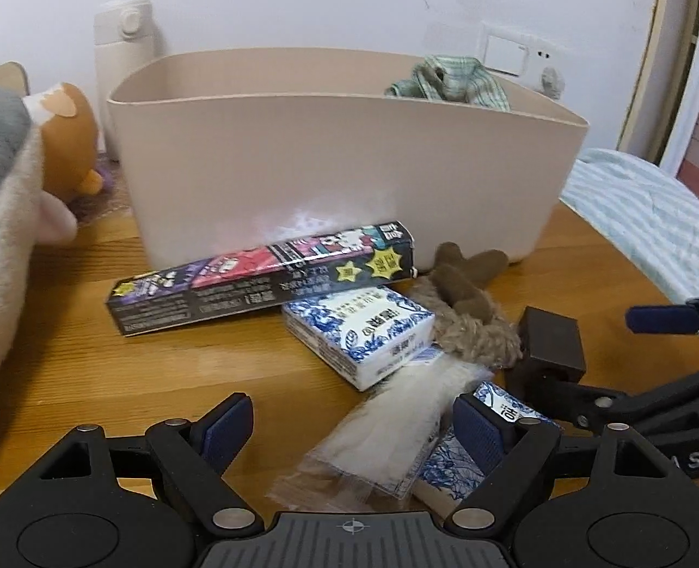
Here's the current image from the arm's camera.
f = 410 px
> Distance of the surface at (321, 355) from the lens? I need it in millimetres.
194
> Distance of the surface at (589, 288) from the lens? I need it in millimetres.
280
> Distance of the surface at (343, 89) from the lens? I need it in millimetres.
347
